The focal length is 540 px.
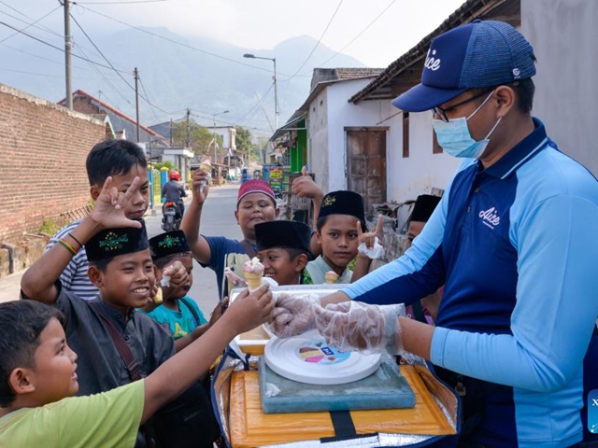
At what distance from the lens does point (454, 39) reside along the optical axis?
148cm

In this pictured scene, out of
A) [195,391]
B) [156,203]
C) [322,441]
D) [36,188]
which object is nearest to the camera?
[322,441]

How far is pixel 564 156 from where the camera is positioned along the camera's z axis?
143 centimetres

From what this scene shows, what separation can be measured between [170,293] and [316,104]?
1532 cm

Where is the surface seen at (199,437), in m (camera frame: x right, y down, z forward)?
(-0.38, 0.81, 2.02)

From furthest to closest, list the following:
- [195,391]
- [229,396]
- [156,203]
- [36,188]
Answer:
[156,203] > [36,188] > [195,391] > [229,396]

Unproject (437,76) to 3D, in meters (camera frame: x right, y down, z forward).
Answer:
(0.39, -0.41, 1.52)

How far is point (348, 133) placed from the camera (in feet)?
48.0

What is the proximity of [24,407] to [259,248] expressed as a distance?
1.86 meters

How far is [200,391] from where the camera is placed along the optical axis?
2.04 meters

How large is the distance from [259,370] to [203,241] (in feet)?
7.36

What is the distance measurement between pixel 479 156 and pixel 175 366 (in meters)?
1.10

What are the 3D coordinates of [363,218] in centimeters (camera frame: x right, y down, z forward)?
(41, -3, 346)

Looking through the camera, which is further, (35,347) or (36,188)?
(36,188)

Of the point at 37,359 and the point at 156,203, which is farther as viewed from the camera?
the point at 156,203

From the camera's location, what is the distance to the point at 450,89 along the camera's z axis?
4.92 feet

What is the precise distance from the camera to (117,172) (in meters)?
2.74

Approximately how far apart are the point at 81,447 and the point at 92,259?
919 millimetres

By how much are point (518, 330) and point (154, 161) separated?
38.4 m

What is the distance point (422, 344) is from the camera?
1.43 metres

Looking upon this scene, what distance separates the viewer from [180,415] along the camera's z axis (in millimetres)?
1996

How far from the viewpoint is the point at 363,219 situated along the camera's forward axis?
3.45 meters

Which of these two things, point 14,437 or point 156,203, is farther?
point 156,203
